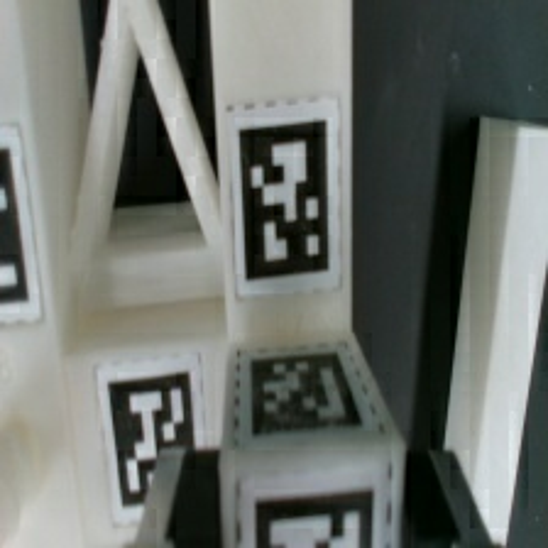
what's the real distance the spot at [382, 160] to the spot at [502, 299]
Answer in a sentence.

I'd say 2.5 inches.

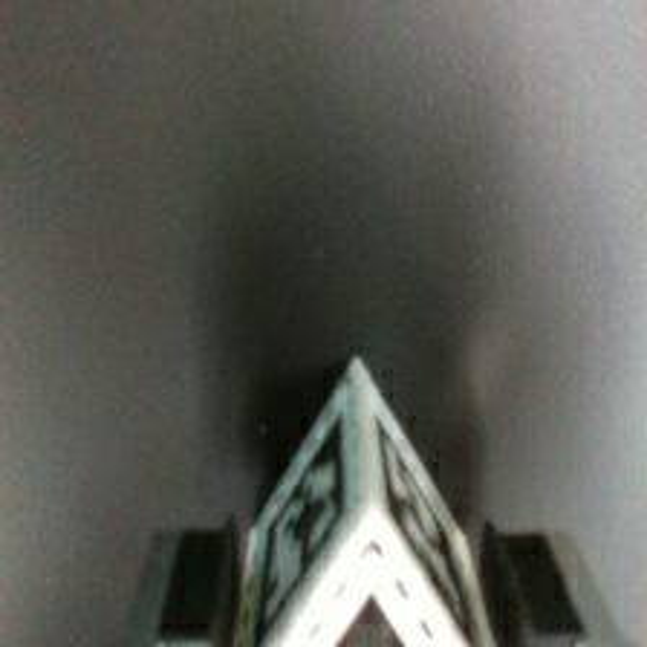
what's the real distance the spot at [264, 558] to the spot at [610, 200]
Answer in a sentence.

I'd say 2.7 inches.

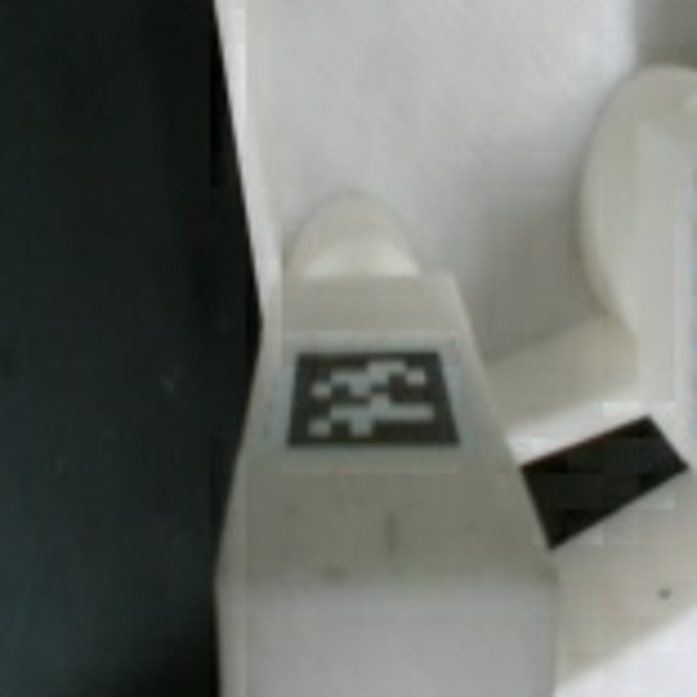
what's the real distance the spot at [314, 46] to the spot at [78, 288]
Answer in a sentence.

I'd say 2.4 inches.

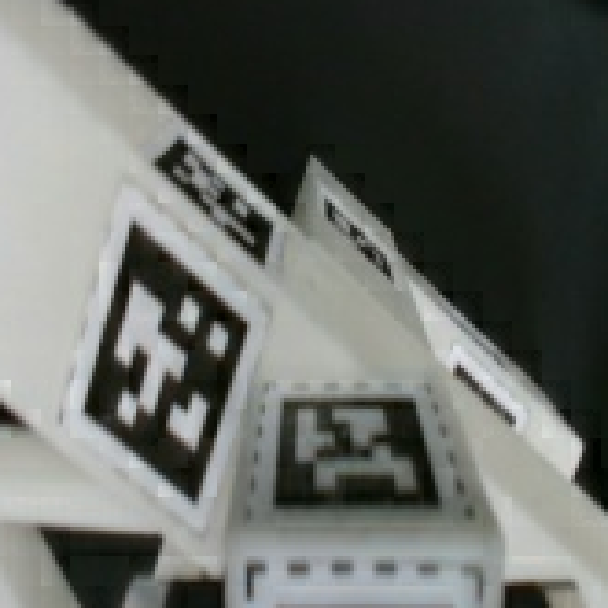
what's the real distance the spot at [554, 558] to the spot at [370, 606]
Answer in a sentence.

I'd say 2.2 inches.

